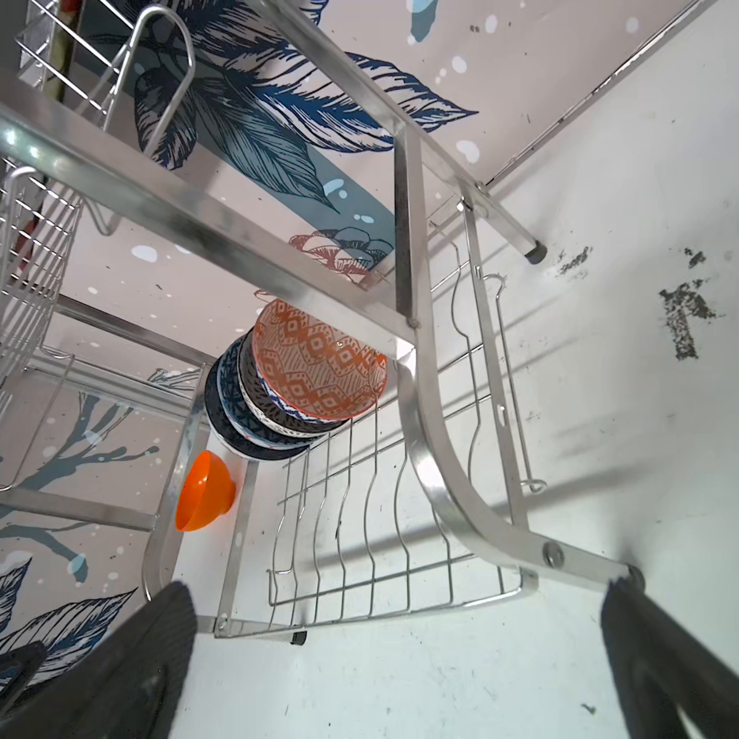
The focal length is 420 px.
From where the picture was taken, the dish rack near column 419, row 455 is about 148 mm away.
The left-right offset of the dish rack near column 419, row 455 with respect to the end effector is 9 mm right.
